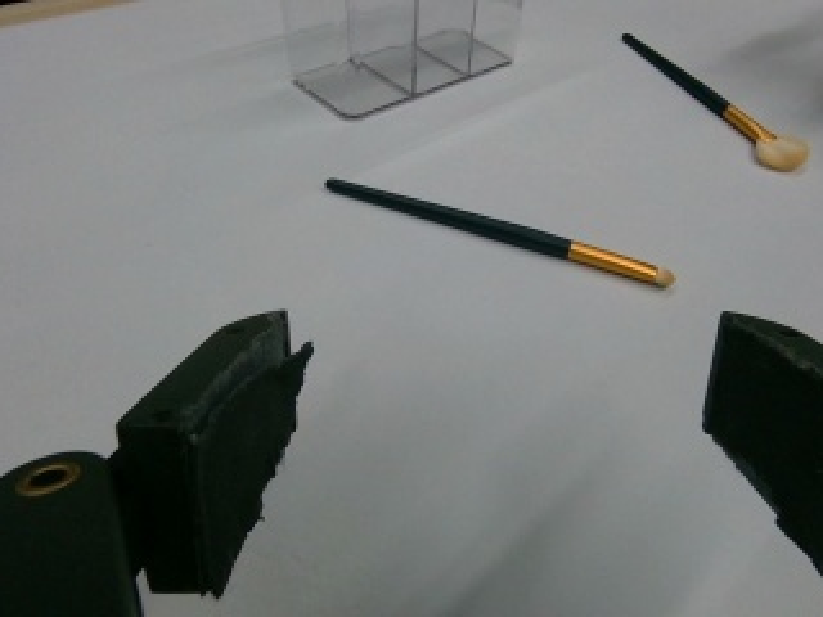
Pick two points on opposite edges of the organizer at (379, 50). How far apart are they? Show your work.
Actual size ~ 13.1 cm
Edge pixels: (289, 59), (510, 59)
Size in pixels = 510 - 289 = 221 px
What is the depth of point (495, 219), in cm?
23.8
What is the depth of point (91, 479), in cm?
6.2
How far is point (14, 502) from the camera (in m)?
0.058
